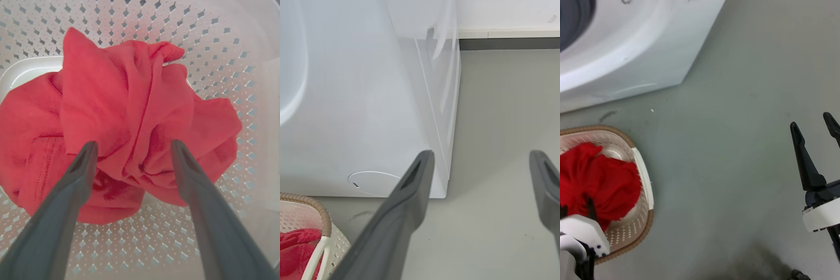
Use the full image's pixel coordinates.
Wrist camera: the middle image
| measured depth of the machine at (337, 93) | 11.8 in |
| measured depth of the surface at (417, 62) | 12.0 in |
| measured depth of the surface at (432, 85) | 14.9 in |
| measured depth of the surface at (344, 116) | 13.0 in |
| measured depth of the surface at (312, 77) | 11.2 in |
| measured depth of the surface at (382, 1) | 8.3 in |
